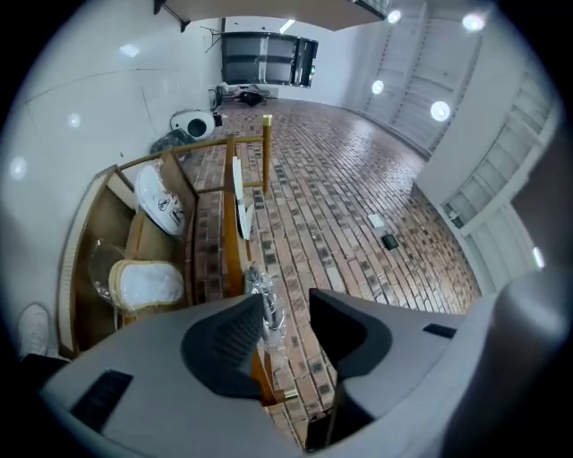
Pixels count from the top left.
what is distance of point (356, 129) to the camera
It's 218.2 cm away.
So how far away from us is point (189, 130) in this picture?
93.1 cm.
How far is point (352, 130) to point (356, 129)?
~26.7 cm
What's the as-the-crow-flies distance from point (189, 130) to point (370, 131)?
Looks like 325.8 cm.
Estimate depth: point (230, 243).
Around 20.8 cm.
